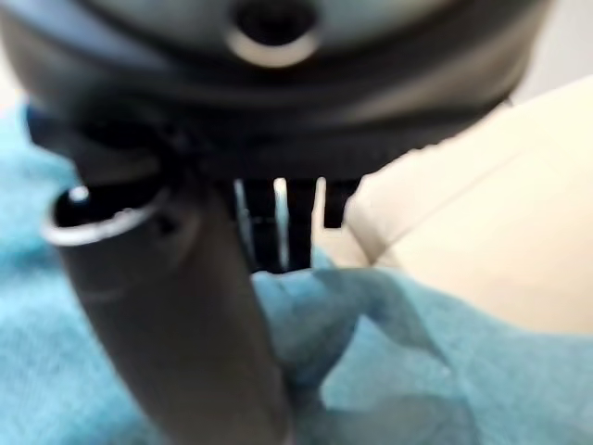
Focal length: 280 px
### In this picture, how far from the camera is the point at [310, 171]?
6.5 centimeters

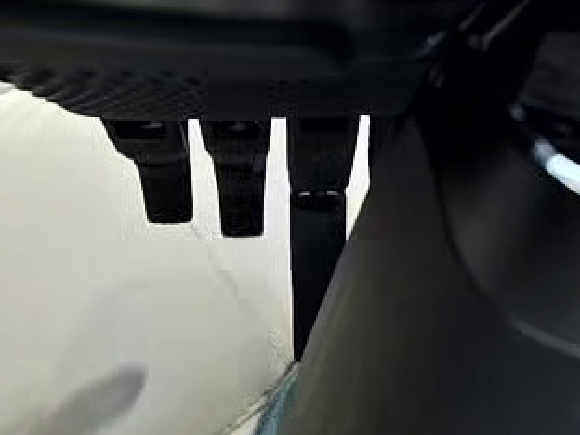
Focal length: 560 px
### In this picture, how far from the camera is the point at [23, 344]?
31.3 centimeters

